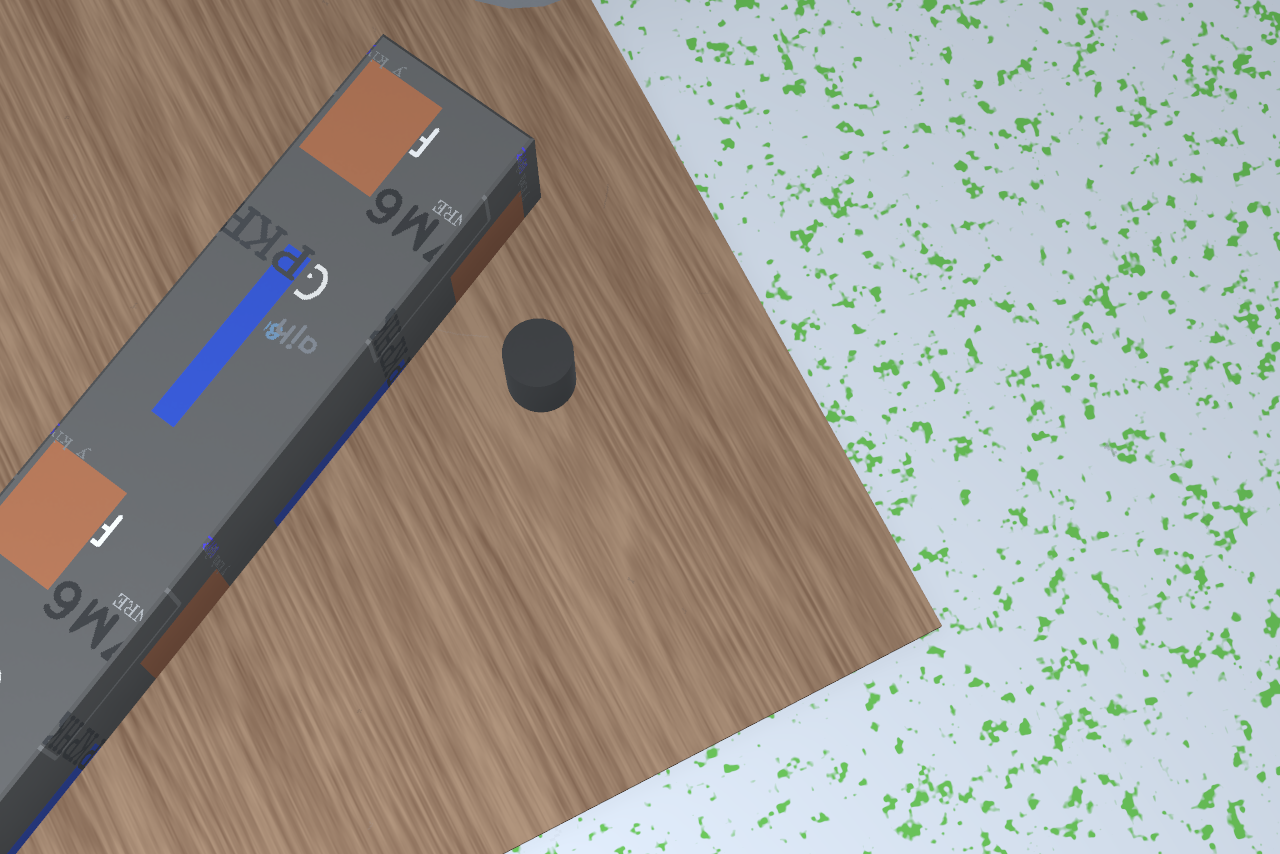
Relative to the camera, the cap located at (539, 365) sits at a depth of 59.2 cm.
The straight-line distance between the cap located at (539, 365) and the point at (145, 796) is 13.4 cm.
The distance separating the point at (1132, 642) and the point at (253, 513) is roughly 20.5 cm.
Looking through the camera, the point at (151, 658) is about 58.0 cm away.
The distance separating the point at (573, 370) and the point at (36, 691) is roughly 14.2 cm.
A straight line from the point at (136, 50) to the point at (151, 658) would be 15.8 cm long.
